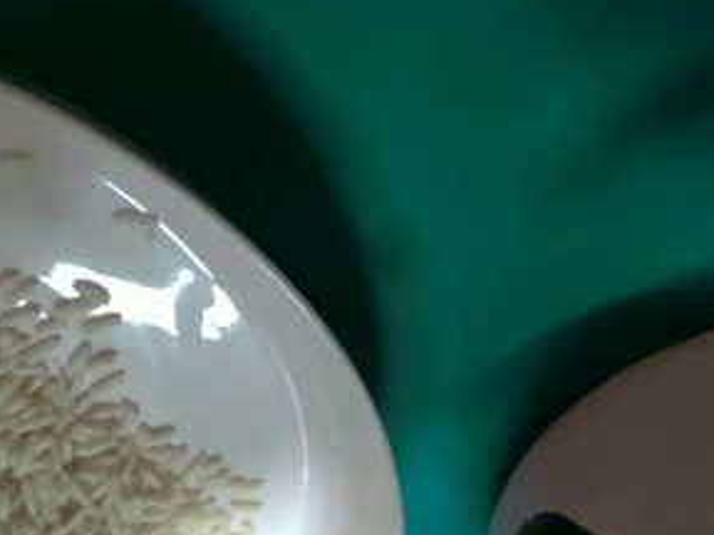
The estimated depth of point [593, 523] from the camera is 12.4 cm.
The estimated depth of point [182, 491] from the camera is 13.7 cm.
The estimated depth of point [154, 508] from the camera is 13.7 cm.
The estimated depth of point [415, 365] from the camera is 13.8 cm.
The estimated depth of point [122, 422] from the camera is 12.8 cm.
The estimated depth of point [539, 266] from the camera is 13.0 cm.
